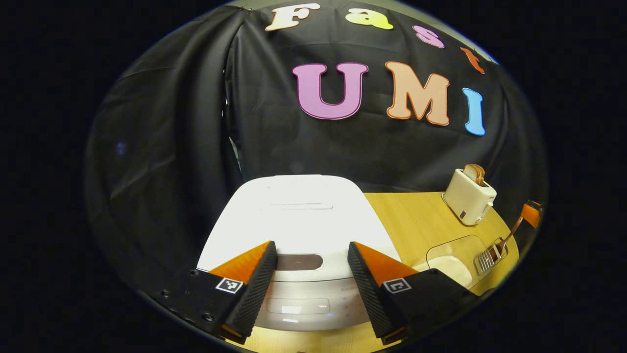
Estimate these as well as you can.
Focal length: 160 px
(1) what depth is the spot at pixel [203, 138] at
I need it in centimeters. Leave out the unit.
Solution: 47.9
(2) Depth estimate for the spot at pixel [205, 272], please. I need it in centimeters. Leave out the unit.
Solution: 6.7
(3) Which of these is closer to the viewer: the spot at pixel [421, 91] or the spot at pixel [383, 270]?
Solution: spot at pixel [383, 270]
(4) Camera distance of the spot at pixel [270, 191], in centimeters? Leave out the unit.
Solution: 25.8
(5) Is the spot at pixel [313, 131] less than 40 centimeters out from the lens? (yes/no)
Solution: no
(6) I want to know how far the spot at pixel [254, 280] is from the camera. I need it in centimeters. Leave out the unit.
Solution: 7.8
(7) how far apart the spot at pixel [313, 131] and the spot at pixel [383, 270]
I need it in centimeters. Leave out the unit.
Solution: 57.5
